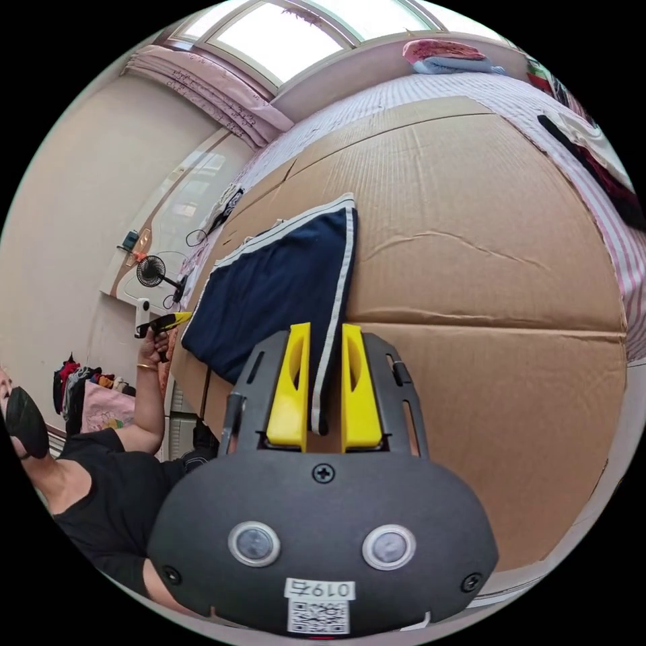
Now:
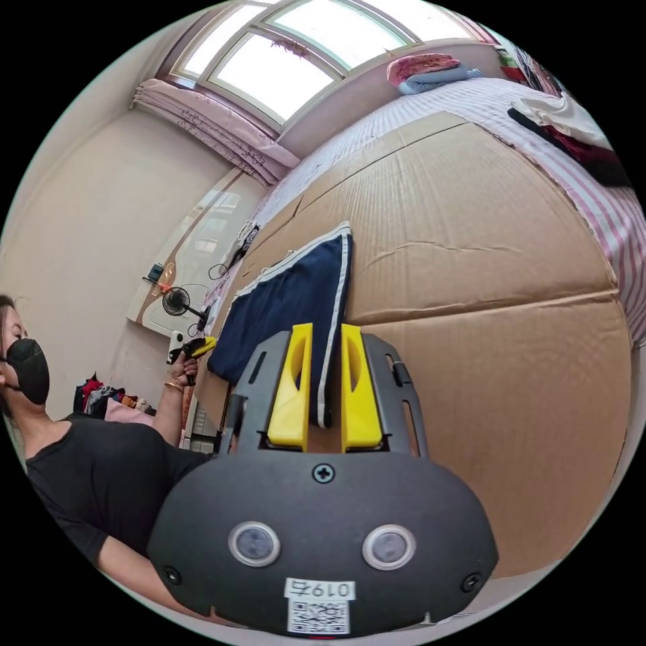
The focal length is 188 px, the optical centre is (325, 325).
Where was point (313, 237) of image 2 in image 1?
[308, 207]
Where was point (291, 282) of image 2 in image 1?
[280, 257]
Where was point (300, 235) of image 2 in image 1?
[291, 203]
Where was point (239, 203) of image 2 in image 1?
[224, 165]
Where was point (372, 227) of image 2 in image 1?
[383, 204]
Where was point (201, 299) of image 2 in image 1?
[177, 267]
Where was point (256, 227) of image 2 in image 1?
[240, 191]
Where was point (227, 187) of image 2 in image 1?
[211, 148]
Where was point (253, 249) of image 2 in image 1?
[235, 214]
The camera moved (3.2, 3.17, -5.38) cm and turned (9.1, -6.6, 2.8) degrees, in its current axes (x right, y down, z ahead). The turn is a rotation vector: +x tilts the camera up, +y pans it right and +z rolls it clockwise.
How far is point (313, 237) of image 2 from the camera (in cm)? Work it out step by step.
Match in image 1: (308, 207)
Lens distortion: too large to triangulate
Estimated depth ≈ 56.2 cm
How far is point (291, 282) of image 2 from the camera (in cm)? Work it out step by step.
Match in image 1: (280, 257)
Lens distortion: small
Without the rotation = (280, 257) rotated by (-9.1, 6.6, -2.8) degrees = (301, 292)
Disparity in x = 301 - 291 = 10 px
Pixels from centre = 301 - 325 = -24 px
Depth = (focal length * move right - pixels from centre * move ahead) / disparity = (188 * 3.2 - (-24) * (-5.38)) / 10 = (601.6 - 129.12) / 10 = 472.48 / 10 = 47.2 cm
